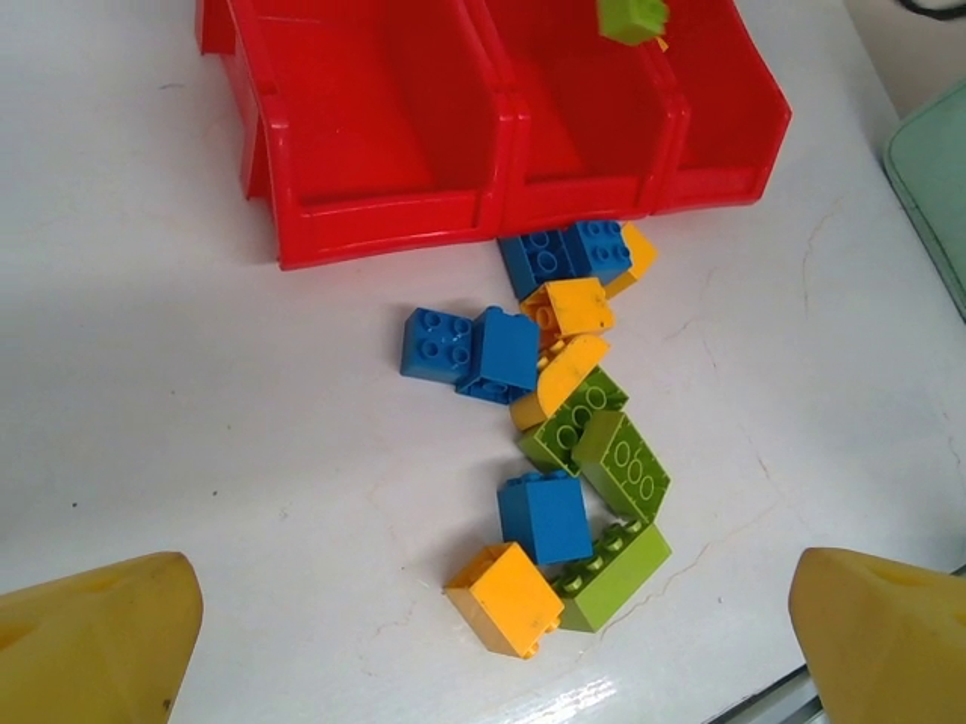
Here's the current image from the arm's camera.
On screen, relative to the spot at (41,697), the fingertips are higher.
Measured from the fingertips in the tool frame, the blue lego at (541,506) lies 1.0 inches right, 4.4 inches down and 6.1 inches forward.
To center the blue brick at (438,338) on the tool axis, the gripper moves 1.0 inches left and 1.9 inches down.
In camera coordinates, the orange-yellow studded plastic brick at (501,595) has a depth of 10.3 inches.
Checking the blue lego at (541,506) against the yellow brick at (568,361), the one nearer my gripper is the blue lego.
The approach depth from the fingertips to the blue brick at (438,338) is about 8.1 inches.
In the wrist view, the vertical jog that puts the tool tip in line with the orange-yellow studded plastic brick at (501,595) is 5.3 inches down.
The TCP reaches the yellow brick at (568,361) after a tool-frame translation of 1.6 inches right, 2.6 inches down and 8.5 inches forward.
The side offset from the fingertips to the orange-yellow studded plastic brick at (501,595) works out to 0.2 inches right.
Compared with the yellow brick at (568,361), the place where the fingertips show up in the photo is lower.
